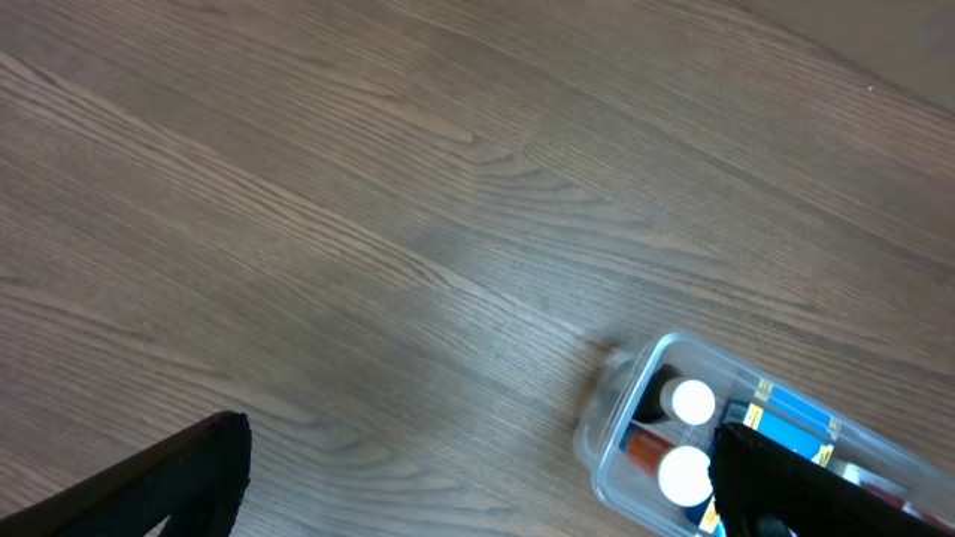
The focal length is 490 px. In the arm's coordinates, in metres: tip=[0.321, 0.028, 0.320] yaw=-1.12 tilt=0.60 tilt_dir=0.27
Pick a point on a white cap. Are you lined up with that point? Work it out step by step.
White cap: at (681, 472)
Where the gripper would land, going straight down: (431, 359)
Offset right in the picture ≈ 0.147 m
Offset up in the picture ≈ -0.060 m
Picture right, in the arm's axes = (cos(yaw), sin(yaw)) = (cos(-1.12), sin(-1.12)) = (0.436, -0.900)
Picture up, in the arm's axes = (-sin(yaw), cos(yaw)) = (0.900, 0.436)
Move = offset right × picture right + offset up × picture up = 0.147 × (0.436, -0.900) + (-0.060) × (0.900, 0.436) = (0.010, -0.158) m
Target = tip + move = (0.321, 0.028) + (0.010, -0.158) = (0.331, -0.130) m
Length of the move = √(0.010² + (-0.158)²) = 0.158 m
Lined up (within 0.02 m)? 0.158 ≥ 0.02, so no
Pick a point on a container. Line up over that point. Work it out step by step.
Container: at (824, 424)
Where the gripper would land, going straight down: (431, 359)
Offset right in the picture ≈ 0.294 m
Offset up in the picture ≈ -0.044 m
Picture right, in the arm's axes = (cos(yaw), sin(yaw)) = (cos(-1.12), sin(-1.12)) = (0.436, -0.900)
Picture up, in the arm's axes = (-sin(yaw), cos(yaw)) = (0.900, 0.436)
Move = offset right × picture right + offset up × picture up = 0.294 × (0.436, -0.900) + (-0.044) × (0.900, 0.436) = (0.089, -0.284) m
Target = tip + move = (0.321, 0.028) + (0.089, -0.284) = (0.410, -0.256) m
Length of the move = √(0.089² + (-0.284)²) = 0.298 m
Already lined up (within 0.02 m)? 0.298 ≥ 0.02, so no
